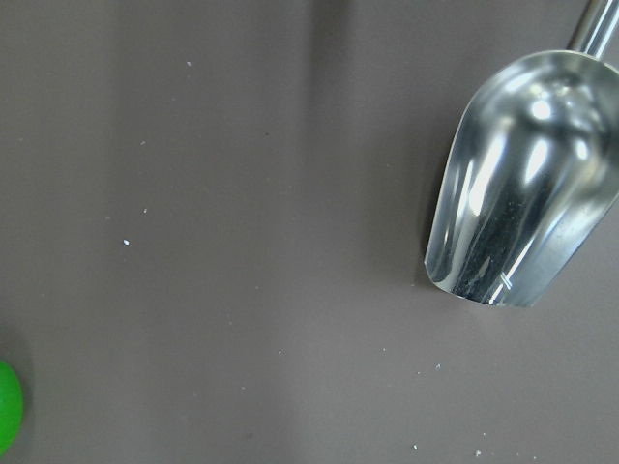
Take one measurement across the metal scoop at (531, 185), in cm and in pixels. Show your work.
Actual span: about 14.2 cm
Edges: (503, 305), (563, 50)
Span in pixels = sqrt((563 - 503)^2 + (305 - 50)^2) = 262 px
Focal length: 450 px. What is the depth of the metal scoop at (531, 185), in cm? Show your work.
Distance = focal length * actual span / span in pixels = 450 * 14.2 / 262 = 24.4 cm
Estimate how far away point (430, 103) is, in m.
0.275
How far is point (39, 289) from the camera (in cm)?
28.6
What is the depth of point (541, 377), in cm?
28.6
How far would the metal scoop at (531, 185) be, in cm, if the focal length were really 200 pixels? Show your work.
Distance = focal length * actual span / span in pixels = 200 * 14.2 / 262 = 10.8 cm
